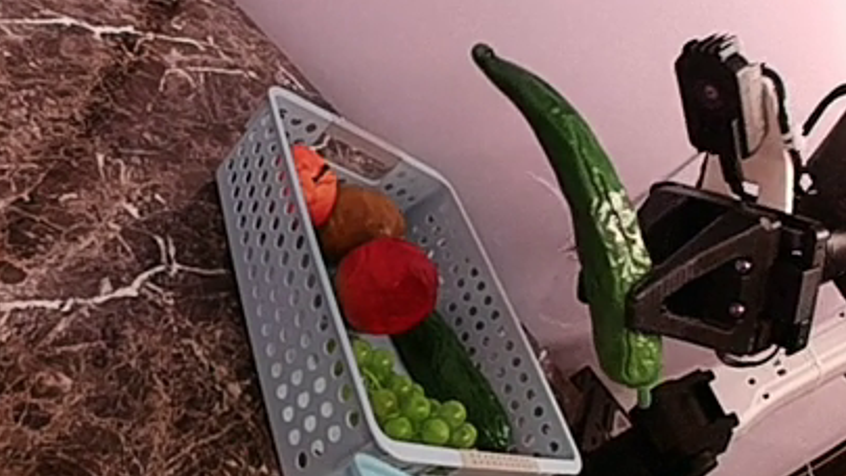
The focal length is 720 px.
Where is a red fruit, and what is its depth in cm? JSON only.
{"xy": [385, 276], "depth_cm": 49.6}
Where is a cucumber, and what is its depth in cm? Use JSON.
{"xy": [437, 360], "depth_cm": 53.5}
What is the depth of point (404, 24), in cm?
78.4
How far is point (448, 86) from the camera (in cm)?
79.4
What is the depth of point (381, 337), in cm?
55.0
